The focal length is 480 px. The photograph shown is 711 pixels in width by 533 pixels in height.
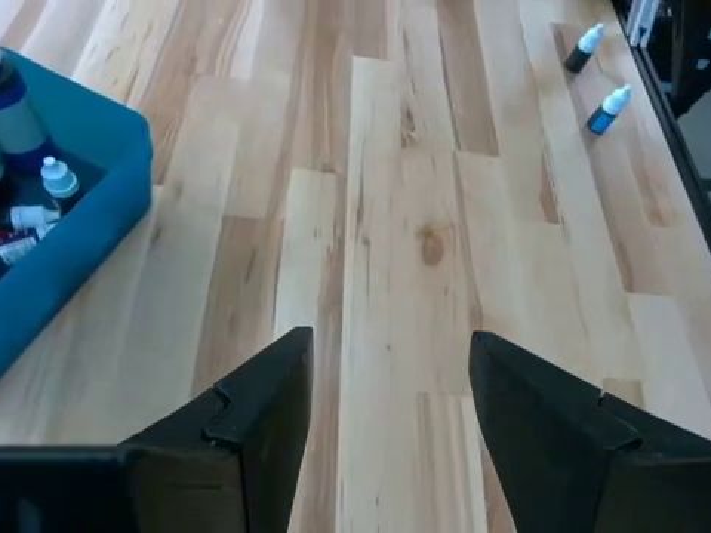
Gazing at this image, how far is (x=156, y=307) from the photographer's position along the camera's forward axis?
0.31m

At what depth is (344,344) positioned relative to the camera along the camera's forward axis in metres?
0.32

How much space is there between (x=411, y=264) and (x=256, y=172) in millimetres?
139

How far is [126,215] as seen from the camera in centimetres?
31.1

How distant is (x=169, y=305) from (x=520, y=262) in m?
0.26

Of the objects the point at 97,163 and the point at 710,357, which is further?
the point at 710,357

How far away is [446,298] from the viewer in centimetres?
34.8

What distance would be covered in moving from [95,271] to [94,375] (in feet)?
0.23

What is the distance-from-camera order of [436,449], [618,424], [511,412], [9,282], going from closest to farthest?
[618,424]
[511,412]
[9,282]
[436,449]

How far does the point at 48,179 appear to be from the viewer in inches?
11.36

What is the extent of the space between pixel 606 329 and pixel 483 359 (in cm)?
31.2

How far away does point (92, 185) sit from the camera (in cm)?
33.0

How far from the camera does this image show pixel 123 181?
0.29m

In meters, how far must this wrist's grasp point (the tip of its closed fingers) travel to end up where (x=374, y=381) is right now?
0.21

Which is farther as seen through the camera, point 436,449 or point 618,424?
point 436,449

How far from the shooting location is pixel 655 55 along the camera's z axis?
68.6 cm

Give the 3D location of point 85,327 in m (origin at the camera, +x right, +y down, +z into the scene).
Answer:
(-0.165, 0.038, 0.292)

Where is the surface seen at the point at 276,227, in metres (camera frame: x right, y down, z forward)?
(-0.058, -0.029, 0.352)

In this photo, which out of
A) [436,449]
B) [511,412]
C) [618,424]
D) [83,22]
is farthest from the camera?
[83,22]

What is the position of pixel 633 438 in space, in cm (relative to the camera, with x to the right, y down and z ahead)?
(3.6, 2.2, 6.1)

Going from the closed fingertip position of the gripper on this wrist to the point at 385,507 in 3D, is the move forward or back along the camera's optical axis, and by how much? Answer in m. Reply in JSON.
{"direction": "forward", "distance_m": 0.163}

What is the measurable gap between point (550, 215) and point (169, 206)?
0.31m

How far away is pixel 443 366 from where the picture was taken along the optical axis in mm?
322

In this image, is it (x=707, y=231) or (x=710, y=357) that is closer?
(x=710, y=357)

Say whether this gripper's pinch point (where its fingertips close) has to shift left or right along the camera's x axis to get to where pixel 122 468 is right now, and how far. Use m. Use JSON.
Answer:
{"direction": "left", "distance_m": 0.027}

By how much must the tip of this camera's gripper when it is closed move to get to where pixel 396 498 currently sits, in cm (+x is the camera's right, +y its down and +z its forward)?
(1.3, 11.4, 16.6)

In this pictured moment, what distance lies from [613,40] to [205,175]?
0.51 m
